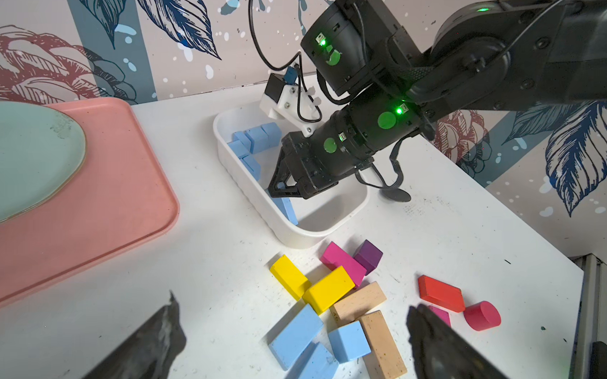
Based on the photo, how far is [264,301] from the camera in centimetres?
29.7

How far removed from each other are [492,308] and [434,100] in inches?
12.74

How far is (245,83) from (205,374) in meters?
0.54

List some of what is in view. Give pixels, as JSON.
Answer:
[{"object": "thin blue bar", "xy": [289, 209]}]

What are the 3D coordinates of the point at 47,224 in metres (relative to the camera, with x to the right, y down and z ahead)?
(-0.293, 0.038, 0.266)

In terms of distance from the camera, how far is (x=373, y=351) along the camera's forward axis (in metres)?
0.28

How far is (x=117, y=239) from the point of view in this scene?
28.1cm

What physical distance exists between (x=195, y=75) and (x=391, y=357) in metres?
0.55

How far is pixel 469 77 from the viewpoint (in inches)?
6.30

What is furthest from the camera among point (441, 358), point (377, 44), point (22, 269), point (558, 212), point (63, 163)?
point (558, 212)

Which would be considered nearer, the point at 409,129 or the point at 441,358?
the point at 441,358

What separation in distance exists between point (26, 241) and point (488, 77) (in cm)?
44.4

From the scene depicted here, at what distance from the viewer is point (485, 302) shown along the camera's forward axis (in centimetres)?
36.0

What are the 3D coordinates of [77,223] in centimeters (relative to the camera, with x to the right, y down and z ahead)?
(-26.8, 3.8, 27.6)

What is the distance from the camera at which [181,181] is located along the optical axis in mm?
354

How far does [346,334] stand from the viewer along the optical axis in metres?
0.28

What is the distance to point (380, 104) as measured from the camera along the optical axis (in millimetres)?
216

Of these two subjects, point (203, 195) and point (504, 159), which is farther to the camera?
point (504, 159)
